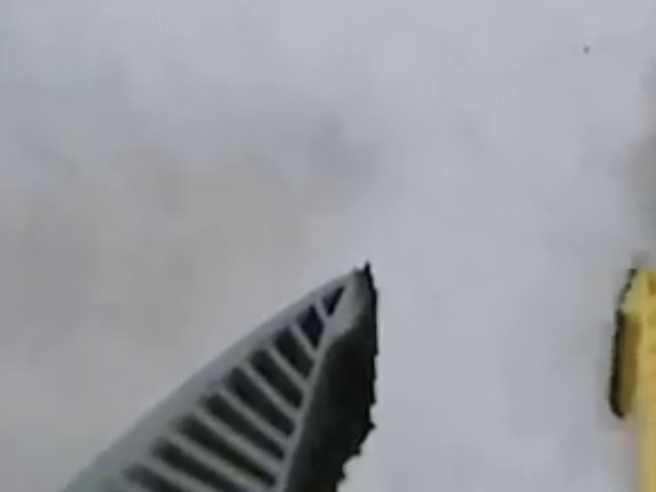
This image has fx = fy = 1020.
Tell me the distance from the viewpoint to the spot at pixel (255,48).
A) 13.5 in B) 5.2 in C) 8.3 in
C
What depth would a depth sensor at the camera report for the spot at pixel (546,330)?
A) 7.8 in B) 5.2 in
A
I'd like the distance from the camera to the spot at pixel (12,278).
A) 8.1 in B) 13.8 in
A
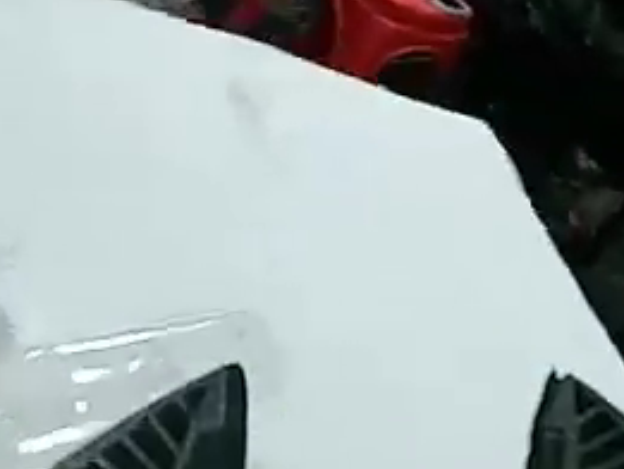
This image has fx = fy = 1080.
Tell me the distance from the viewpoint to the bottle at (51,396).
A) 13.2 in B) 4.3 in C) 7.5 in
A
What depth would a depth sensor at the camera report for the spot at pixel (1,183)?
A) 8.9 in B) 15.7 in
B
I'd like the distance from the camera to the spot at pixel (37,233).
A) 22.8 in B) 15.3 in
B
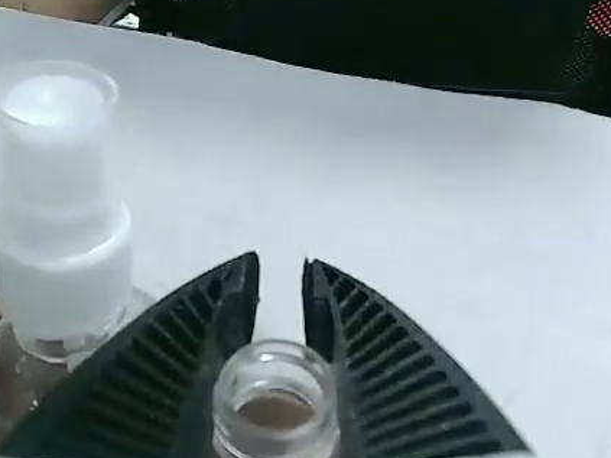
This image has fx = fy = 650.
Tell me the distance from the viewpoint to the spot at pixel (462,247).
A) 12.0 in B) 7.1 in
A
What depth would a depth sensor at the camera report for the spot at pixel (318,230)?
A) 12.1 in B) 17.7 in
A
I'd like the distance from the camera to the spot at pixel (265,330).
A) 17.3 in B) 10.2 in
B
